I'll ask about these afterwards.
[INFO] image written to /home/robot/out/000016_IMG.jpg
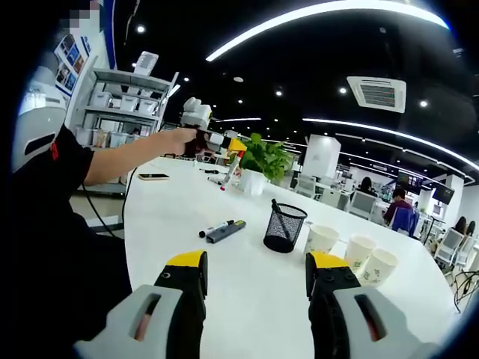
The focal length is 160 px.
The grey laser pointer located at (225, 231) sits 1.2 feet from the camera.
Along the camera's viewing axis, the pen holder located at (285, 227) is 1.1 feet out.
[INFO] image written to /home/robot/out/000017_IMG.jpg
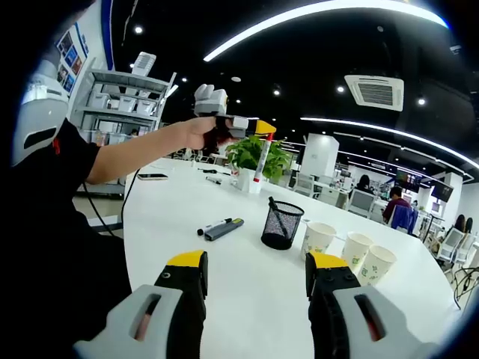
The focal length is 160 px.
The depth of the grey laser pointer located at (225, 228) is 1.2 feet.
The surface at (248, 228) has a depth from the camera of 1.4 feet.
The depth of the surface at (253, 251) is 1.0 feet.
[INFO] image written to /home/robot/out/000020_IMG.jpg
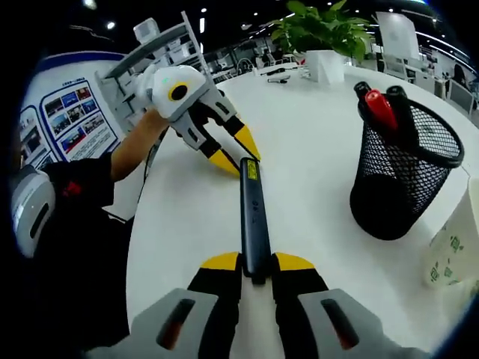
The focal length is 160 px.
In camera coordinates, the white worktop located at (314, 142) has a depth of 0.7 feet.
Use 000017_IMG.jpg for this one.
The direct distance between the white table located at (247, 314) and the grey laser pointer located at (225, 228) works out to 0.8 feet.
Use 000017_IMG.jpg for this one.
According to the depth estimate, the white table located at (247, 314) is 0.5 feet from the camera.
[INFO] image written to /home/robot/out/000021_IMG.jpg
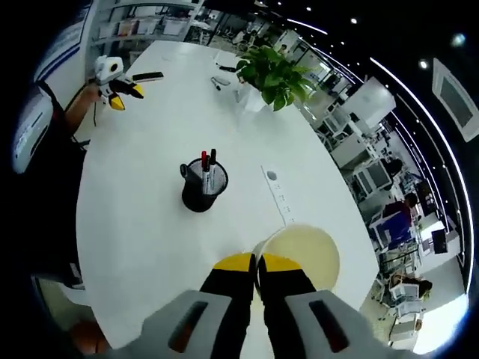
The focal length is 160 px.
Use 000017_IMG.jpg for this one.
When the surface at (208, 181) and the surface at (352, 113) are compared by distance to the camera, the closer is the surface at (208, 181).
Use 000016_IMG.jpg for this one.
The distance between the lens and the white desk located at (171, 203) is 1.5 feet.
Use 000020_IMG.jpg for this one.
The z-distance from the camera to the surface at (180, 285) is 0.4 feet.
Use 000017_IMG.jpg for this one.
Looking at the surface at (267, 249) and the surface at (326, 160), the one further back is the surface at (326, 160).
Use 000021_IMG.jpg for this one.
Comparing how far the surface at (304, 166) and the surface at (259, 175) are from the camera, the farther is the surface at (304, 166).
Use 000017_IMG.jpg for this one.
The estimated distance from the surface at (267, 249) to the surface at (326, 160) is 16.3 feet.
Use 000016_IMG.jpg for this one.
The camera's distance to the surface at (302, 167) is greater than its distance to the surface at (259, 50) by 9.9 feet.
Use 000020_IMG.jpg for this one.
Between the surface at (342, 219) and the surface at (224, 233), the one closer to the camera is the surface at (342, 219).
